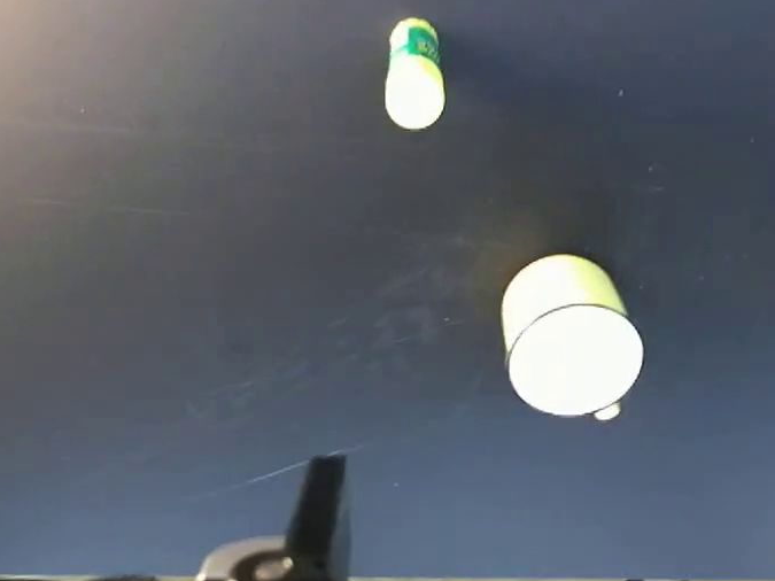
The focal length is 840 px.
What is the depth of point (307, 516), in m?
0.132
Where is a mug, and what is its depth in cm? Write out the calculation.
Position in the image: (563, 280)
Opposite edges: (572, 255), (572, 416)
Apparent span = 416 - 255 = 161 px
Real span: about 12.1 cm
Depth = focal length * real span / apparent span = 840 * 12.1 / 161 = 63.1 cm
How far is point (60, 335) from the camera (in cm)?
67.3
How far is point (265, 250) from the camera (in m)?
0.632
